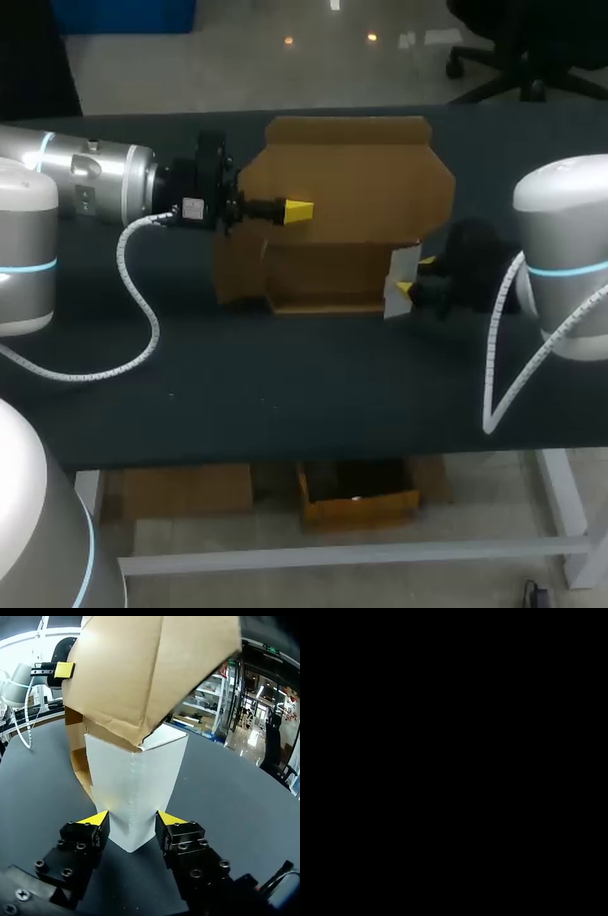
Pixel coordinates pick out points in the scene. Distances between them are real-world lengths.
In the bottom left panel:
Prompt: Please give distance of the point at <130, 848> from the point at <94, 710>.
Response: Straight line: 13.6cm.

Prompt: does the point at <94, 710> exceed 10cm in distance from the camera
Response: No.

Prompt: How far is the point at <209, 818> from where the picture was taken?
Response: I'd estimate 18.6cm.

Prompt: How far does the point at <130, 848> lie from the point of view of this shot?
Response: About 12.2cm from the camera.

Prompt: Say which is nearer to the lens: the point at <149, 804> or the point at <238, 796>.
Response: Pretty sure it's the point at <149, 804>.

